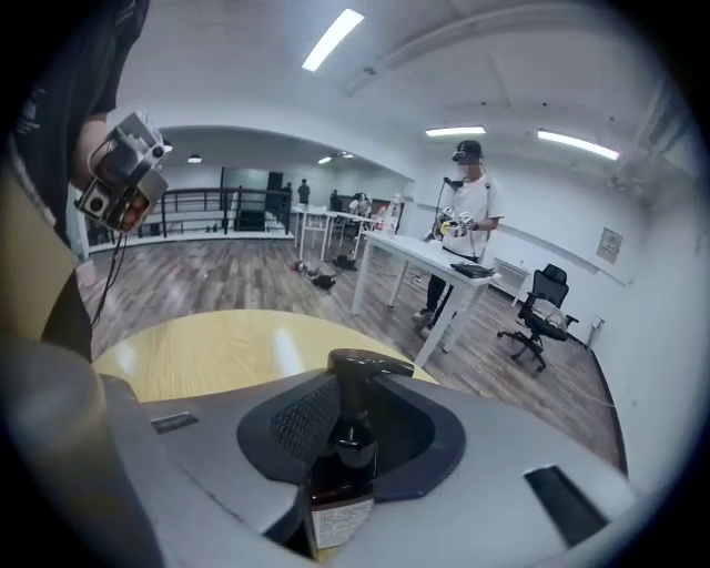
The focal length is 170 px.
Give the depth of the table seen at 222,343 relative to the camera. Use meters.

0.24 meters

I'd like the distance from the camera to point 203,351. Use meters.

0.21 meters

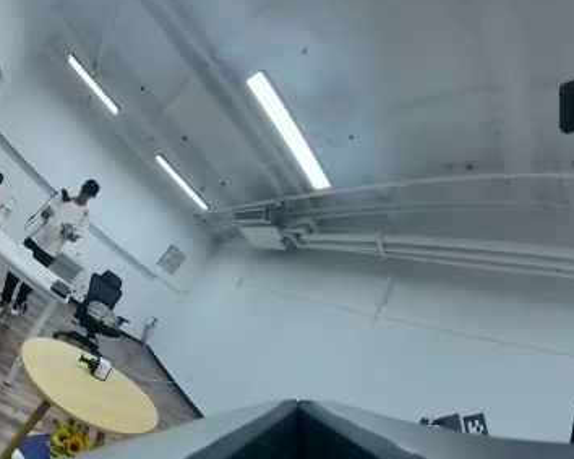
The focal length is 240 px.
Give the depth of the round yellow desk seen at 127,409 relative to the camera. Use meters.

0.73 meters

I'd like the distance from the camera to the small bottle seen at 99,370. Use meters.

0.83 meters

